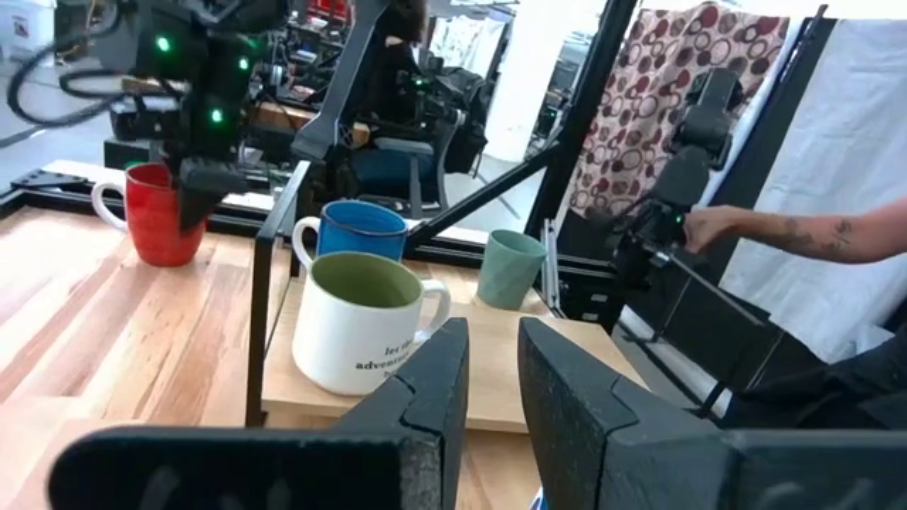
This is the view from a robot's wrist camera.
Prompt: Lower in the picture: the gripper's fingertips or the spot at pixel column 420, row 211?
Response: the gripper's fingertips

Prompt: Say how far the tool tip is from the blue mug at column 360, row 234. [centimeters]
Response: 33.3cm

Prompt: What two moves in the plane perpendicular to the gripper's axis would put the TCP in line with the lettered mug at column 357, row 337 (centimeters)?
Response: 8.5cm to the left, 11.9cm down

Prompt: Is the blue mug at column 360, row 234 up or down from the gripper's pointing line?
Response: down

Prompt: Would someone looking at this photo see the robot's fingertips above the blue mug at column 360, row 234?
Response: no

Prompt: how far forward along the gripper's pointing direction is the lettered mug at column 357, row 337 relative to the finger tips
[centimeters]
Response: 20.9cm

